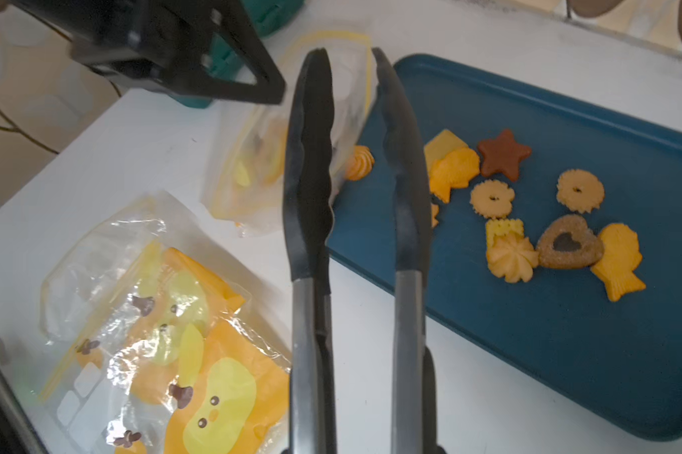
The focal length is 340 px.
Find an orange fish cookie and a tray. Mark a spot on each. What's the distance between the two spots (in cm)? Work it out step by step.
Orange fish cookie: pixel (614, 268), depth ≈ 28.7 cm
Tray: pixel (627, 356), depth ≈ 27.2 cm
Offset across the image ≈ 6.7 cm
Depth offset = 28.7 - 27.2 = 1.5 cm
Distance = √(offset across the image² + depth offset²) = √(6.7² + 1.5²) = 6.9 cm
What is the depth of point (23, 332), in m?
0.376
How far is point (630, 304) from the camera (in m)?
0.286
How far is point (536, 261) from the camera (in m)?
0.300
